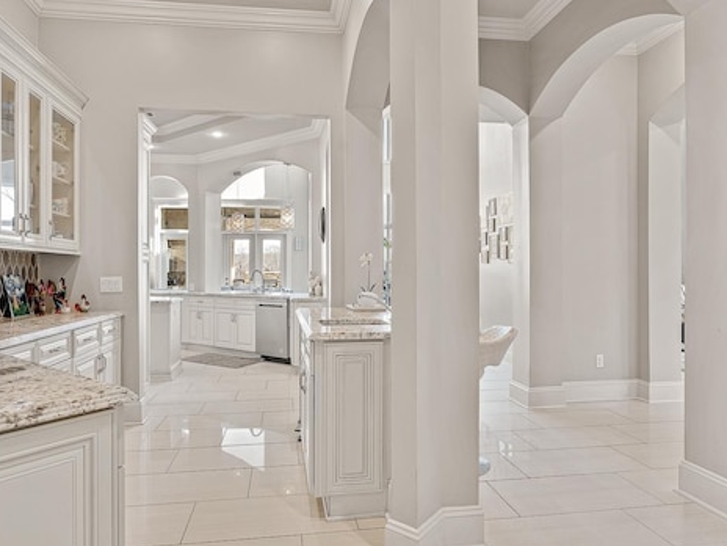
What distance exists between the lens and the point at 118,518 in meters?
1.19

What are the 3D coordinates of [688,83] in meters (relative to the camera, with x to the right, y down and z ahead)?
(1.71, -0.99, 2.70)

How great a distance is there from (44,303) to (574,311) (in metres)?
4.32

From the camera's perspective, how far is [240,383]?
17.3ft

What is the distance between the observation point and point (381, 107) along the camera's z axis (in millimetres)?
3920

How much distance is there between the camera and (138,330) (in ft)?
12.9

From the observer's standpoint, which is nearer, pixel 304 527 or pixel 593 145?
pixel 304 527

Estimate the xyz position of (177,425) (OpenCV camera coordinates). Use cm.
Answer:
(-143, 117, 379)

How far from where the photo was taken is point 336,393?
7.66 ft

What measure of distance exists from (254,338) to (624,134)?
4.81m

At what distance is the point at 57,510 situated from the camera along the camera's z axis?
1071 millimetres

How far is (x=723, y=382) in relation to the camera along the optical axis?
2490mm

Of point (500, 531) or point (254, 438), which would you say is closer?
point (500, 531)

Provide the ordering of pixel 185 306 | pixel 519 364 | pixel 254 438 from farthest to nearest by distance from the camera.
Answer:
pixel 185 306 > pixel 519 364 > pixel 254 438

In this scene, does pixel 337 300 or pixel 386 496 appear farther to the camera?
pixel 337 300

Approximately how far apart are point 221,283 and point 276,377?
2.69 meters

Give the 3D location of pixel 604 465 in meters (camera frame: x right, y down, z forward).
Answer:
(1.45, 1.16, 3.09)

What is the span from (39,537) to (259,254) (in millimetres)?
6881

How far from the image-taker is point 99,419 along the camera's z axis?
115 centimetres

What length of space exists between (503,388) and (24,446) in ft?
15.5

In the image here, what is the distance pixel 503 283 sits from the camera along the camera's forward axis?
633cm

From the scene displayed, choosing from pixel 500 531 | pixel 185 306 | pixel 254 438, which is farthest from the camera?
pixel 185 306

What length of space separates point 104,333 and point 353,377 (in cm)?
213
